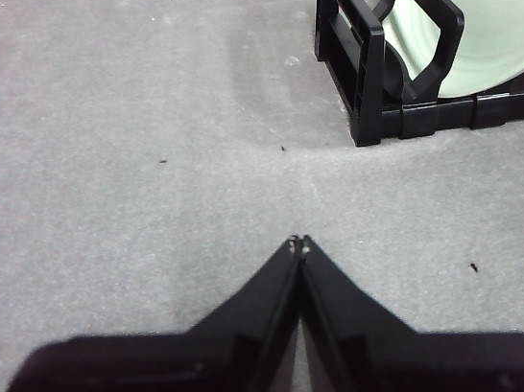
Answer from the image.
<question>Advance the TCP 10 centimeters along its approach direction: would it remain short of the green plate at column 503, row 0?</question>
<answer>yes</answer>
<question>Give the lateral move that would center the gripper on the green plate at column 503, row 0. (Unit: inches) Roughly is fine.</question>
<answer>right 5 inches</answer>
